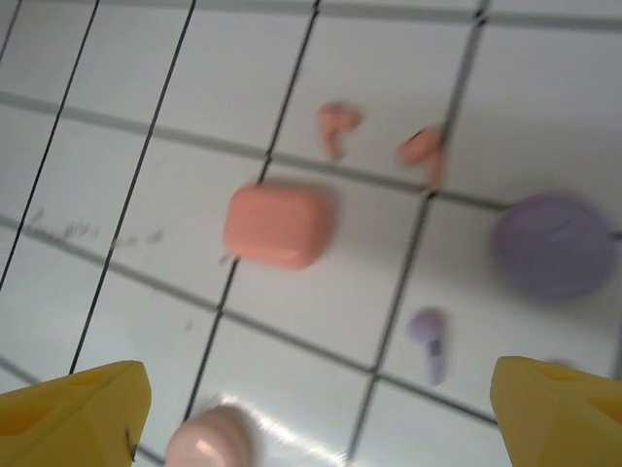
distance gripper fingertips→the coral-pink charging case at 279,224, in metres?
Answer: 0.126 m
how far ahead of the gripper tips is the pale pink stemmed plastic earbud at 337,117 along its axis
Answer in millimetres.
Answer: 158 mm
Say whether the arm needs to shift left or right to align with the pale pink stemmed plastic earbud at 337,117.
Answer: right
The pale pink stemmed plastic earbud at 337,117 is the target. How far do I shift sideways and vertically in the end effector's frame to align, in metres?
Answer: right: 0.013 m and up: 0.036 m
